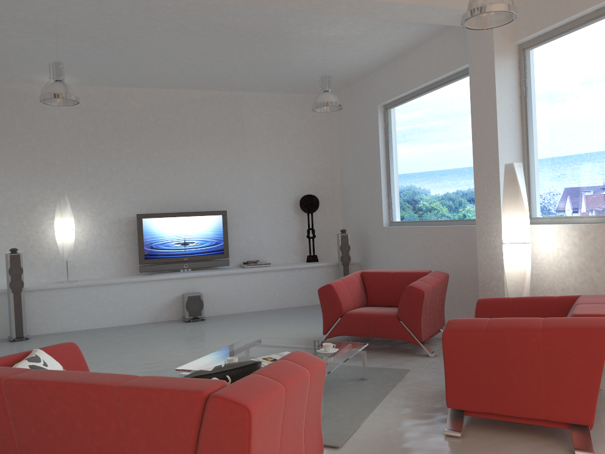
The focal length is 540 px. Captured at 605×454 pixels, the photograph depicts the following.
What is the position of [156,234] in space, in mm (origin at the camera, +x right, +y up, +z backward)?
(-2196, -115, -8146)

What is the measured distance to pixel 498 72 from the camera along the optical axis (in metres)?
5.34

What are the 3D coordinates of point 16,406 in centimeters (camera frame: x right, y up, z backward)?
(-124, -78, -234)

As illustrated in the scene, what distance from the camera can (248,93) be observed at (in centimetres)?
889

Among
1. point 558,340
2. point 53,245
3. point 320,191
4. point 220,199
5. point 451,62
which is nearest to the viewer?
point 558,340

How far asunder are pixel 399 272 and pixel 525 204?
1.63 m

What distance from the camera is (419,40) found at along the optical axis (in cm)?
669

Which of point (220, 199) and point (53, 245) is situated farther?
point (220, 199)

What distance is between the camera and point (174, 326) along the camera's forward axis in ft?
24.2

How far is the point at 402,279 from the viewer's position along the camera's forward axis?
233 inches

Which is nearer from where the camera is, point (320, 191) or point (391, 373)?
point (391, 373)

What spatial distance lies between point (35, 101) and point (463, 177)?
6046mm

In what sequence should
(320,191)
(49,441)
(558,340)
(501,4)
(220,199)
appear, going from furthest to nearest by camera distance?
1. (320,191)
2. (220,199)
3. (501,4)
4. (558,340)
5. (49,441)

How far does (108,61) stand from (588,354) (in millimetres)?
6338

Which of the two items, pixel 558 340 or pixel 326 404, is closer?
pixel 558 340

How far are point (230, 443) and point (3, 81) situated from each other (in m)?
7.39

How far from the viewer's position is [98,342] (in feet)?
21.5

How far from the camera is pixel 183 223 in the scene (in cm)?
829

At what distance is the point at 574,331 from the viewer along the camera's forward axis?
2.96 m

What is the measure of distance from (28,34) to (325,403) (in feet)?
16.3

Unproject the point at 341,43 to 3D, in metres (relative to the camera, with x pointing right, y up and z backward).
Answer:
(0.48, 2.25, -6.63)

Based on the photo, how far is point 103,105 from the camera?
8132 mm

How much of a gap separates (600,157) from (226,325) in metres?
4.82
